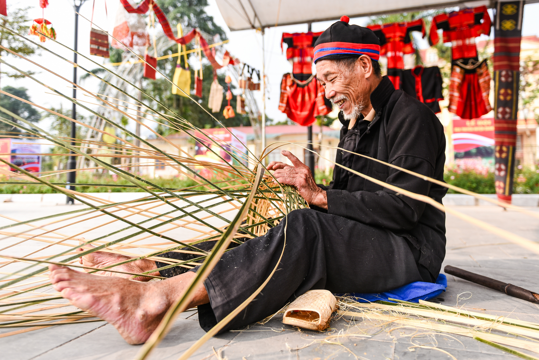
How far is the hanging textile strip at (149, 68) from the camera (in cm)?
448.8
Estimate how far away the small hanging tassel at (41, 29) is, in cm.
277.0
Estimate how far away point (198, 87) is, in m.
5.387
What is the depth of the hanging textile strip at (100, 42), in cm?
389.6
